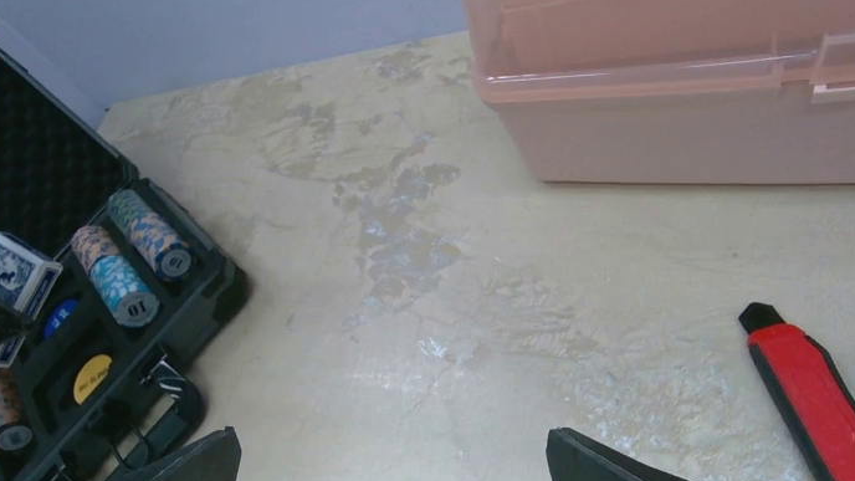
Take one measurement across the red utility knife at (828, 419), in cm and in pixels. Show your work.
Actual span: about 3.4 cm
Edge pixels: (796, 443), (854, 401)
Apparent span = sqrt((854 - 796)^2 + (443 - 401)^2) = 72 px
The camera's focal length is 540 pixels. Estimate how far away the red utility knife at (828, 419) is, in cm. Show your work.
Depth = focal length * actual span / apparent span = 540 * 3.4 / 72 = 25.5 cm
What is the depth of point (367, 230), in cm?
48.2
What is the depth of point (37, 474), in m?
0.441
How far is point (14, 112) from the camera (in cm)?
55.6
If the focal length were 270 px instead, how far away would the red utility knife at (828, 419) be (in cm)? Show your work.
Depth = focal length * actual span / apparent span = 270 * 3.4 / 72 = 12.8 cm
